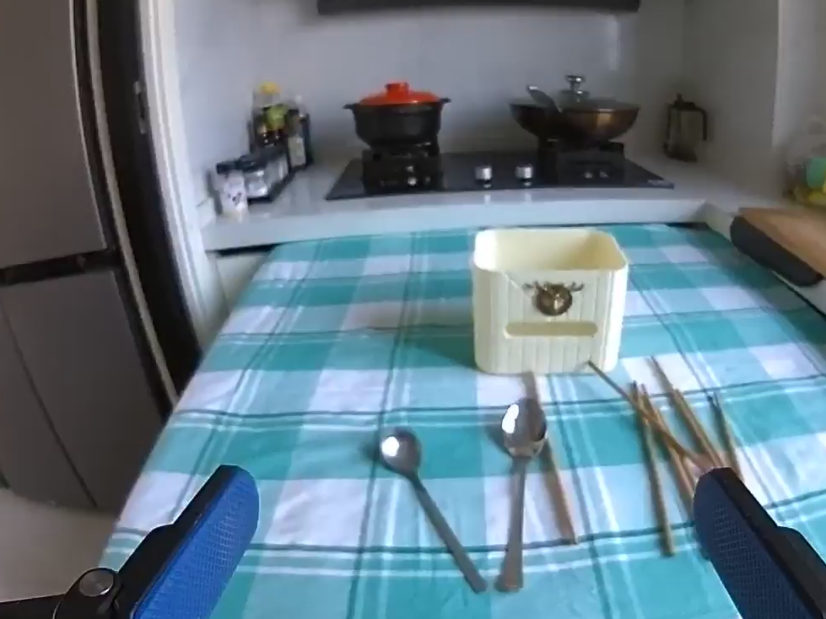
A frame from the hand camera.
the cream utensil holder at pixel (549,292) width estimate = 6.2 in
the metal spoon at pixel (399,448) z-depth = 17.6 in
the cream utensil holder at pixel (549,292) distance from lens = 20.5 in
